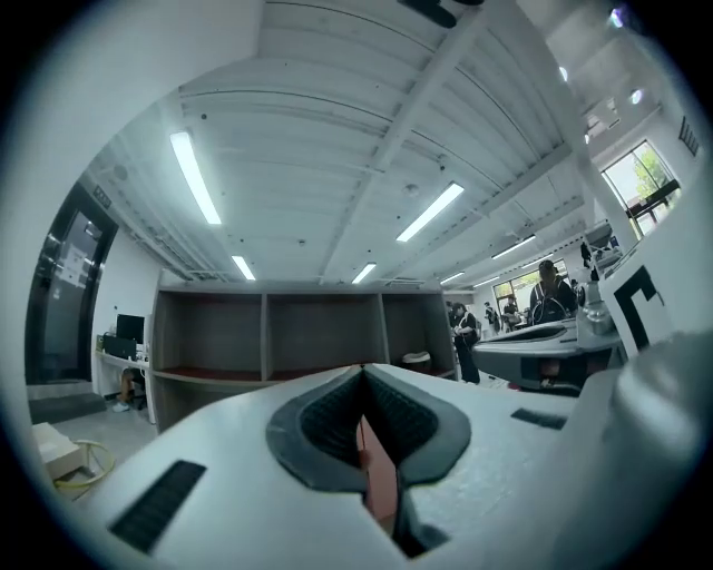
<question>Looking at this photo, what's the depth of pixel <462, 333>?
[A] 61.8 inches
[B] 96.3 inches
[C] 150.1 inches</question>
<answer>B</answer>
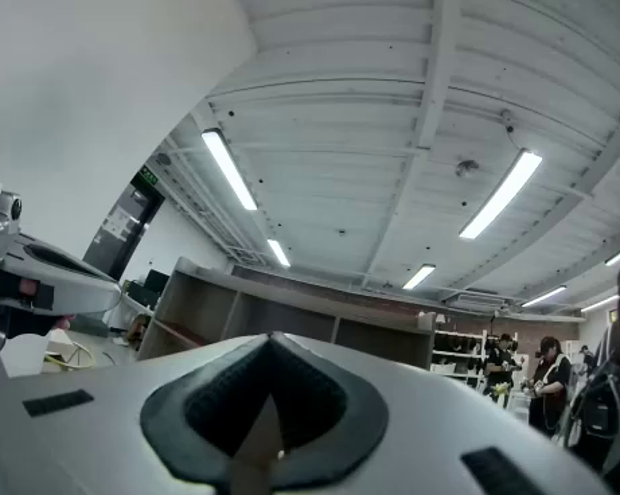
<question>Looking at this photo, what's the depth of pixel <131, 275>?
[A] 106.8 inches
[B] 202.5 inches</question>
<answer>A</answer>
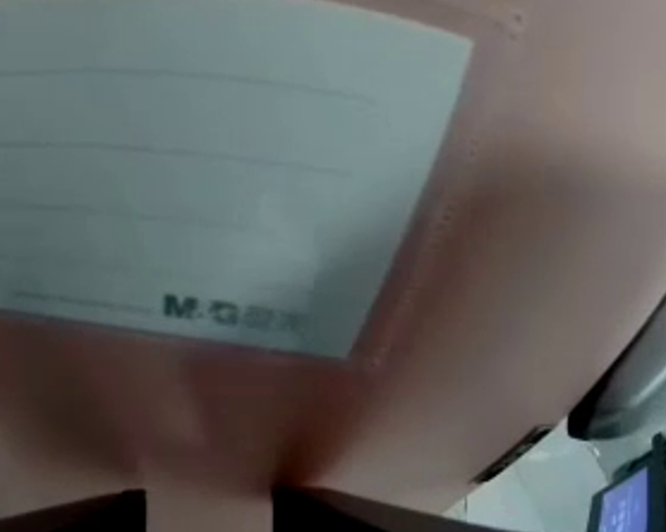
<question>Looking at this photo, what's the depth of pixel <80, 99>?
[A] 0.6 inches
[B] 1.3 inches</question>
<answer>B</answer>
